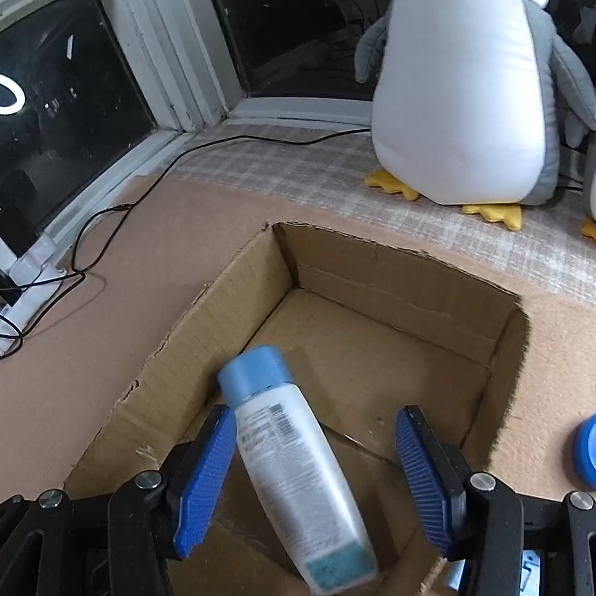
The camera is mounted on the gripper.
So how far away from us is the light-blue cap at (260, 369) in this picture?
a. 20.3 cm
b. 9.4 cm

a.

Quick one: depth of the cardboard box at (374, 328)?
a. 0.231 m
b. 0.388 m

a.

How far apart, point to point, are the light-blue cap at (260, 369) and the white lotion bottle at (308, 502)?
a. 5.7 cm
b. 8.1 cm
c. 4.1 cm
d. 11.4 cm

b.

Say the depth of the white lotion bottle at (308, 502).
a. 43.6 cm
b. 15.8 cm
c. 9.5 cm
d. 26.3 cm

b.

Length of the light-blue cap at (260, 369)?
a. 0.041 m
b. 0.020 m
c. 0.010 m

a.

